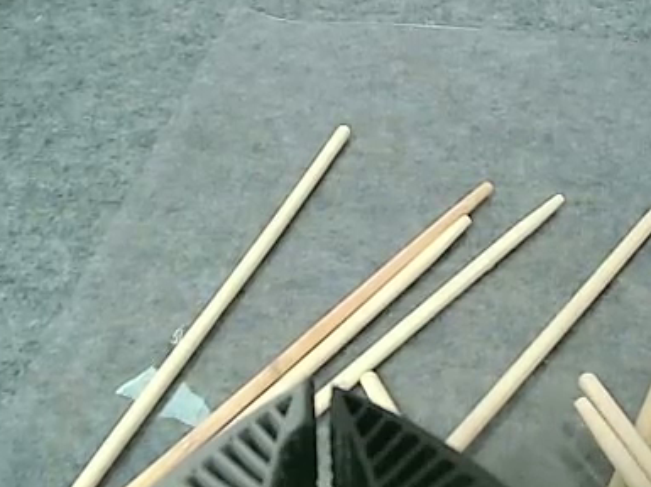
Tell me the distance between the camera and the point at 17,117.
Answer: 33.4 cm
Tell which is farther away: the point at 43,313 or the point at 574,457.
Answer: the point at 43,313
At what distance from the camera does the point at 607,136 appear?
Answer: 28.8 cm
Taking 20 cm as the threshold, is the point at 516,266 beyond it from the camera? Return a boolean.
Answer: true
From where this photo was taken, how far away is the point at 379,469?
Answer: 10.7 cm
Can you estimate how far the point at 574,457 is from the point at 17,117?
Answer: 26.0 cm
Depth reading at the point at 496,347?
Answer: 23.5 cm
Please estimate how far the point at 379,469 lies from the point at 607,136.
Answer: 22.0 cm
